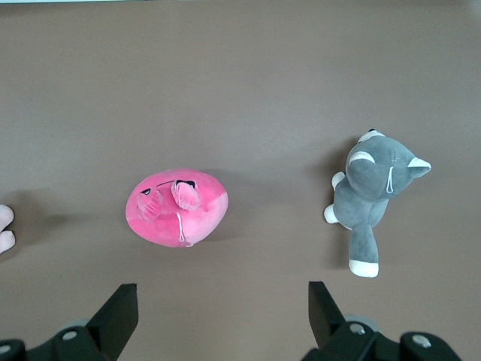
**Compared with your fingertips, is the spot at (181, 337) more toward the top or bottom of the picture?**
Bottom

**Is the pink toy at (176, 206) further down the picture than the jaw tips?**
No

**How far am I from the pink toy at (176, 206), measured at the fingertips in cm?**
About 32.4 centimetres

